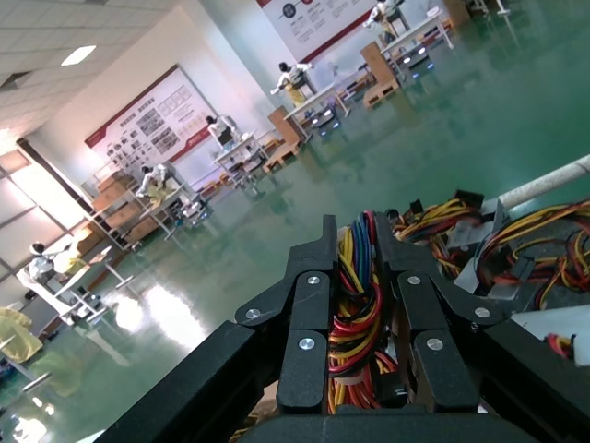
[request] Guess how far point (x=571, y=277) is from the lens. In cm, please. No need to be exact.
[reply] 35 cm
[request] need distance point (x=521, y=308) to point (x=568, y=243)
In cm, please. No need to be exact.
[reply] 8 cm
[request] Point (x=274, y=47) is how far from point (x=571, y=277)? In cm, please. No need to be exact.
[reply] 715 cm
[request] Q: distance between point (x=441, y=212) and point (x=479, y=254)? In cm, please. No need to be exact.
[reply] 9 cm
